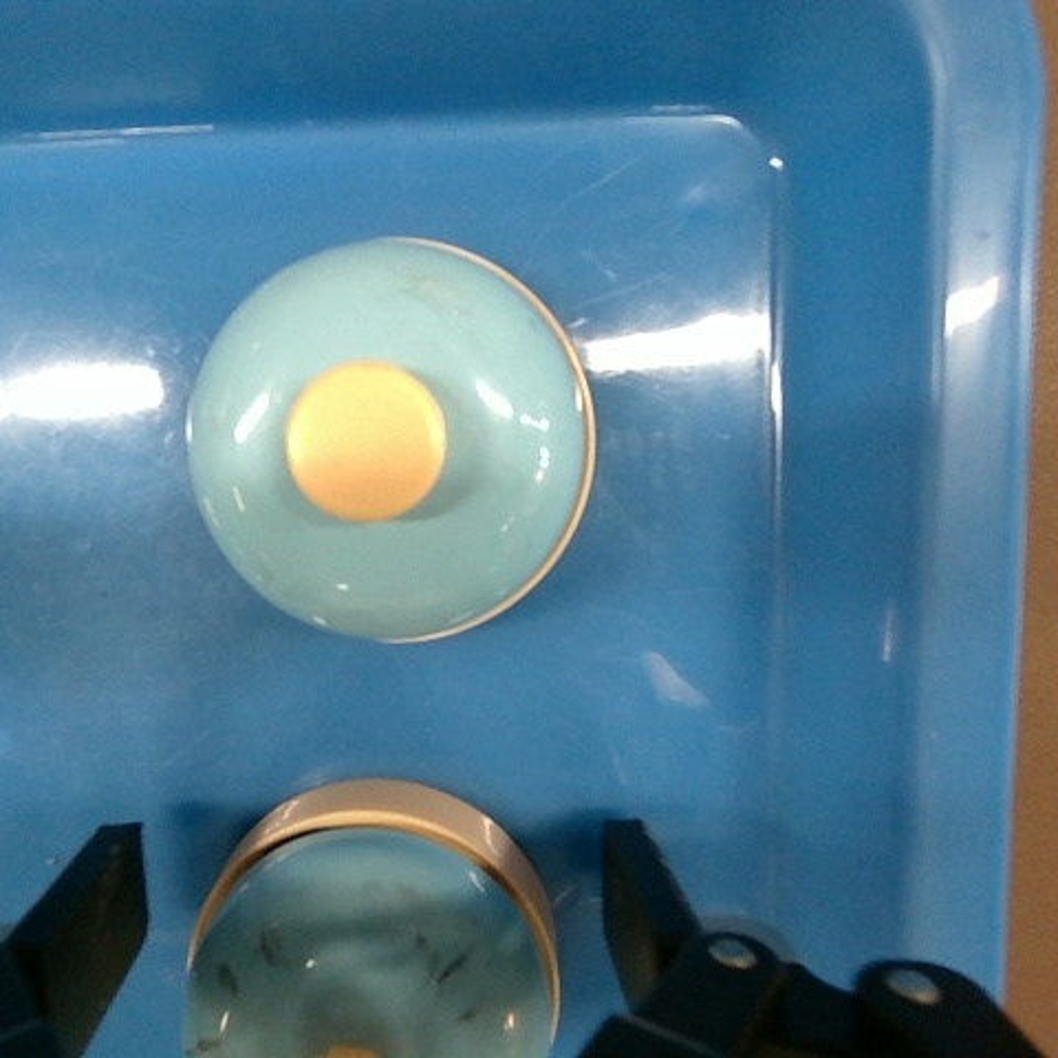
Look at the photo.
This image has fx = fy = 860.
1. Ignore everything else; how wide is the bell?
5.8 cm
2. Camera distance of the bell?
10.4 cm
